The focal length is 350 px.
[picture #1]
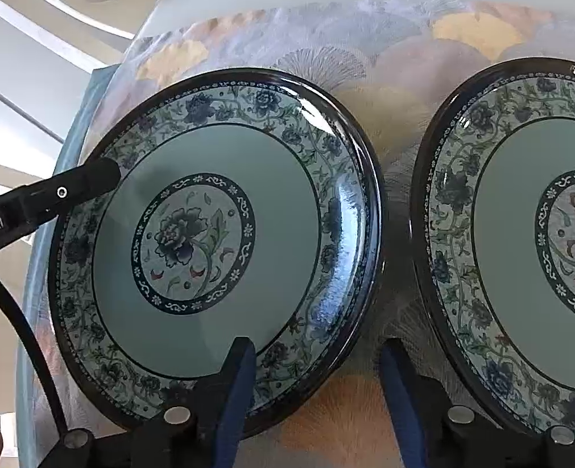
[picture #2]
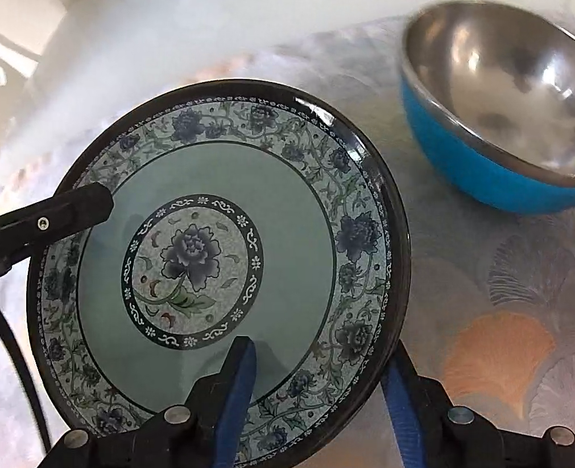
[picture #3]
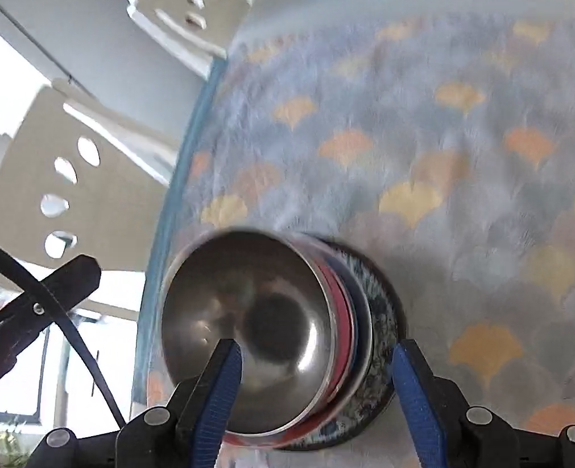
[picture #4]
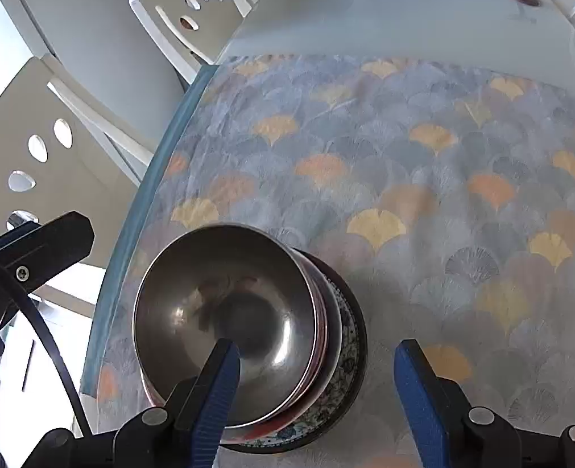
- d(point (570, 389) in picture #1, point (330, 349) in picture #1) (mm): 96
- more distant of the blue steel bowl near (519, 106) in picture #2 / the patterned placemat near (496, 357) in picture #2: blue steel bowl
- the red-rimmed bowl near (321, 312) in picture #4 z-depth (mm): 193
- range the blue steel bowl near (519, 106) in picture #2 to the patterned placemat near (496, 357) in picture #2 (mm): 141
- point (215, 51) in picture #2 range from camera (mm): 257
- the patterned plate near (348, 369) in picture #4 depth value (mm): 254
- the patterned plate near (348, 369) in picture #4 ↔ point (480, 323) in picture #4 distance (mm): 130
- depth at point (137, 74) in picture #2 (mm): 274
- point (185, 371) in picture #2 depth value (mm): 131
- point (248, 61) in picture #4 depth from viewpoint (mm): 508
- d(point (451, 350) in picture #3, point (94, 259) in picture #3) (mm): 250
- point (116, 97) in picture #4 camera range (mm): 1054
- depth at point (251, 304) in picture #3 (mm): 213
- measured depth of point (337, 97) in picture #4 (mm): 435
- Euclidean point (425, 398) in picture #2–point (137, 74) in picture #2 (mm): 321
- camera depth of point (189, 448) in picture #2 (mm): 67
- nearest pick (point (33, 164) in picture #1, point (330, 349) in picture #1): point (330, 349) in picture #1
